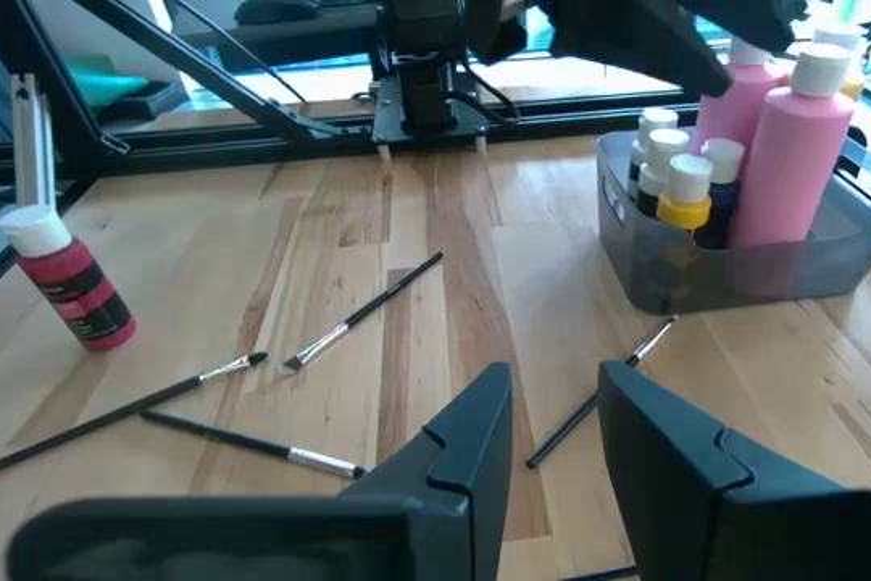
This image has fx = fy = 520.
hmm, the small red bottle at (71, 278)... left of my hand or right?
left
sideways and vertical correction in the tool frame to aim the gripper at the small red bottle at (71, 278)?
left 28.6 centimeters, then down 5.0 centimeters
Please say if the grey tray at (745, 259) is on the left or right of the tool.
right
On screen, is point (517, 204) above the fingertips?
yes
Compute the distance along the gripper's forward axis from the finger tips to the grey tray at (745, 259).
roughly 23.1 centimeters
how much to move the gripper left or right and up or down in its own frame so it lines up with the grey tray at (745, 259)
right 14.0 centimeters, then down 4.5 centimeters
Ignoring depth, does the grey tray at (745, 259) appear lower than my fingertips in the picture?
no
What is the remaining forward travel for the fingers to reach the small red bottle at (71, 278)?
roughly 20.7 centimeters
